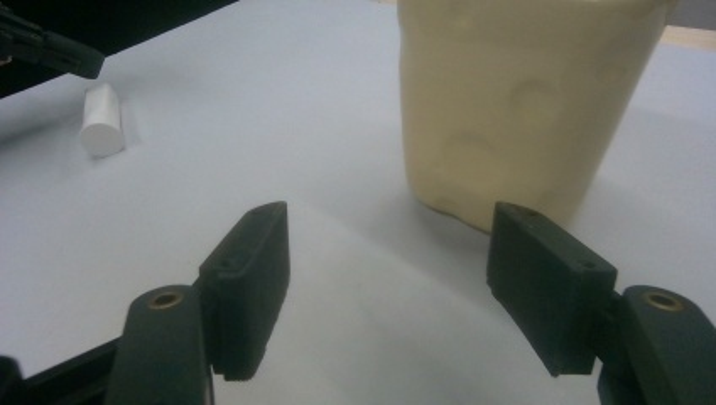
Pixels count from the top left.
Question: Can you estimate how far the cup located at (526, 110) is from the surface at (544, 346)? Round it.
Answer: That's roughly 0.08 meters.

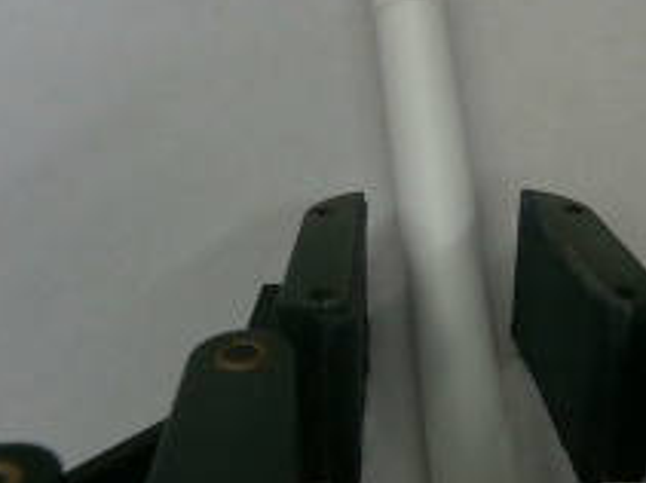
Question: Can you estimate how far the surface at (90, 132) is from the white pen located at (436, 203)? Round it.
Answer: That's roughly 0.07 meters.

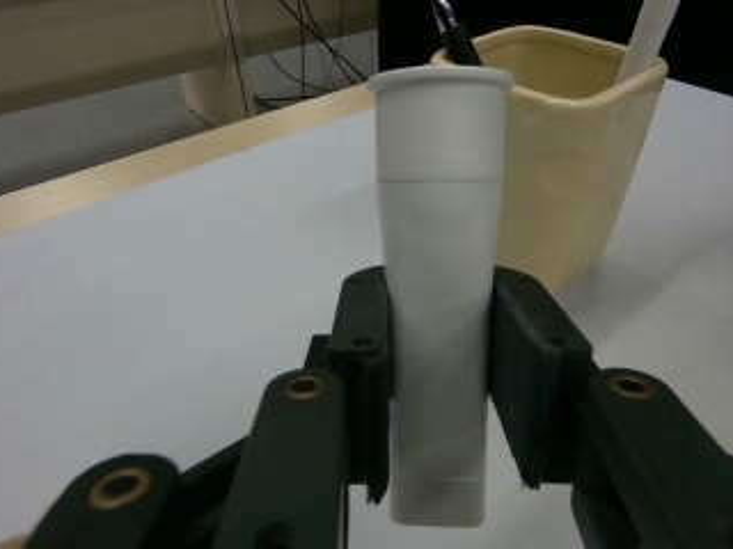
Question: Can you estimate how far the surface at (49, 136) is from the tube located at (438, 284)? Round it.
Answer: That's roughly 2.40 meters.

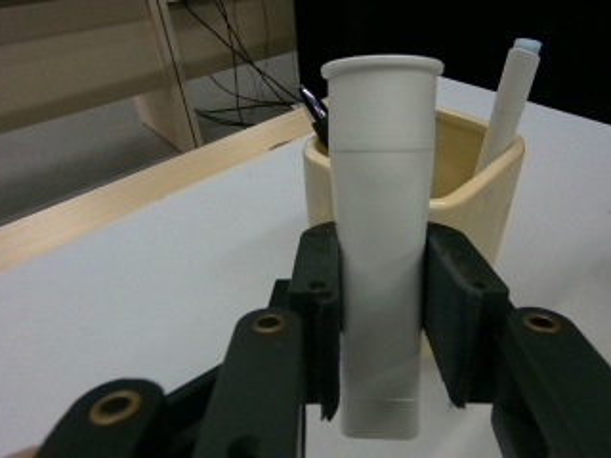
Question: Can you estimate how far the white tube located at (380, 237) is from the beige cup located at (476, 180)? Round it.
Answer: That's roughly 0.09 meters.

